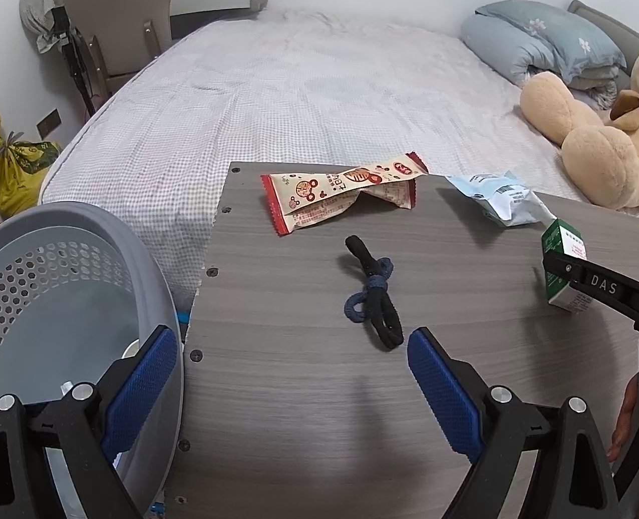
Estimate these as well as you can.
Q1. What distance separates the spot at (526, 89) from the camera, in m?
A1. 0.610 metres.

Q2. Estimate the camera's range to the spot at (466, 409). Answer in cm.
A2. 7.0 centimetres.

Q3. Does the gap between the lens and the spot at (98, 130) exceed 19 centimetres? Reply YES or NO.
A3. YES.

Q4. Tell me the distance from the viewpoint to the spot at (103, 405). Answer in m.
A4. 0.060 metres.

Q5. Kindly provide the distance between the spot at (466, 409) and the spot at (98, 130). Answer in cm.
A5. 66.5 centimetres.

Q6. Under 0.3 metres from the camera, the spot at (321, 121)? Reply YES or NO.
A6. NO.

